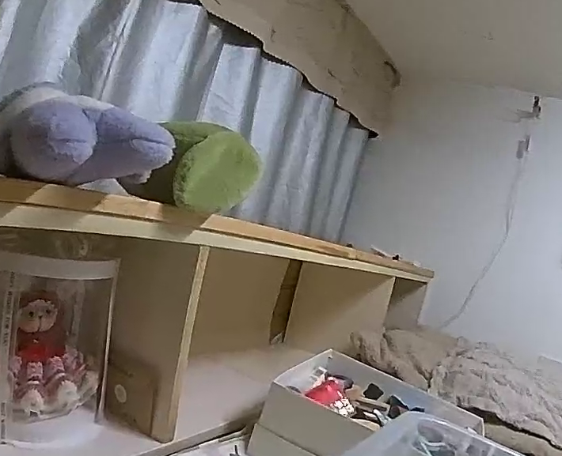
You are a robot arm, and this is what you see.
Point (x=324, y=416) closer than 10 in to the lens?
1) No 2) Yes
1) No
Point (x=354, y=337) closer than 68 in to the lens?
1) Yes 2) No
1) Yes
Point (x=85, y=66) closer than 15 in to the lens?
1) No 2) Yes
1) No
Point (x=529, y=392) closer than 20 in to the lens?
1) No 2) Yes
1) No
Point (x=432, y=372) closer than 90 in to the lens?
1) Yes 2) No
1) Yes
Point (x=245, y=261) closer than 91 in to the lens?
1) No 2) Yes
2) Yes
